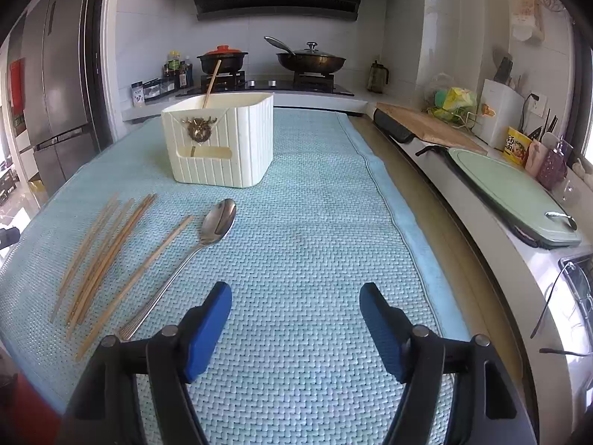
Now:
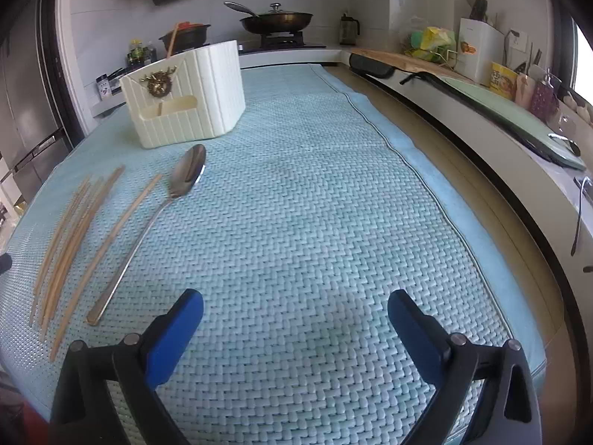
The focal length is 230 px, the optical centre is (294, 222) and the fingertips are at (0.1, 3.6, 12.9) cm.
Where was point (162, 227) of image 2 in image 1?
[193, 269]
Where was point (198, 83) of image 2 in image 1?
[235, 138]
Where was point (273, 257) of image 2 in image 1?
[283, 313]
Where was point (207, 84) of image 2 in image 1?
[243, 140]
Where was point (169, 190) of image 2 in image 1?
[199, 235]
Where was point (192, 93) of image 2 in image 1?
[229, 145]
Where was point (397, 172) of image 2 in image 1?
[393, 251]
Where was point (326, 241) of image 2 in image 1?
[325, 306]
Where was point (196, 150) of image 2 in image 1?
[228, 206]
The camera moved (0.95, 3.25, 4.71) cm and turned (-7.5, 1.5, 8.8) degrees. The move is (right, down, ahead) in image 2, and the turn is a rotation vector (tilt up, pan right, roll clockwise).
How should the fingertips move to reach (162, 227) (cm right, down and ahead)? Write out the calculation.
In image 1: (193, 269)
Lens distortion: too large to triangulate
Depth by eye ~ 17.5 cm
Right of the camera ~ -11.4 cm
Down from the camera ~ 0.4 cm
From the fingertips = (right, down, depth) - fingertips = (-11.4, 0.4, 17.5) - (0.1, 3.6, 12.9) = (-11.5, -3.2, 4.6) cm
Would closing now pinch that exact spot? no
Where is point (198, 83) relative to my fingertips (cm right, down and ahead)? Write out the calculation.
In image 1: (235, 138)
Lens distortion: too large to triangulate
Depth by eye ~ 21.9 cm
Right of the camera ~ -11.5 cm
Down from the camera ~ -16.7 cm
From the fingertips = (right, down, depth) - fingertips = (-11.5, -16.7, 21.9) - (0.1, 3.6, 12.9) = (-11.6, -20.3, 9.0) cm
Would closing now pinch that exact spot? no
